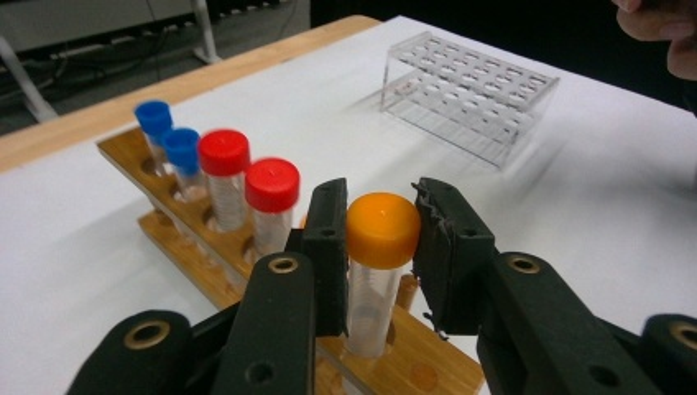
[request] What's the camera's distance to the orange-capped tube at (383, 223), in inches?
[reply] It's about 3.6 inches away.
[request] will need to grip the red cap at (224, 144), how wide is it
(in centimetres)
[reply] Roughly 1.9 centimetres.
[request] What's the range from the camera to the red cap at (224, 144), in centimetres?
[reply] 14.7 centimetres from the camera.
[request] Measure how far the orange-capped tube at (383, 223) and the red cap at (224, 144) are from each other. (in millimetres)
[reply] My estimate is 87 millimetres.
